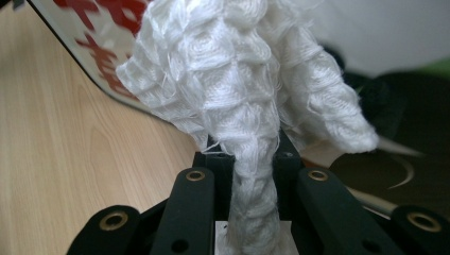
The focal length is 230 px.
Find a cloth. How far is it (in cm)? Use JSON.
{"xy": [249, 106], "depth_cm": 7.3}
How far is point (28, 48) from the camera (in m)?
0.301
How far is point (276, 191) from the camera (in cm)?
7.8
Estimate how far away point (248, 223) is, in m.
0.077
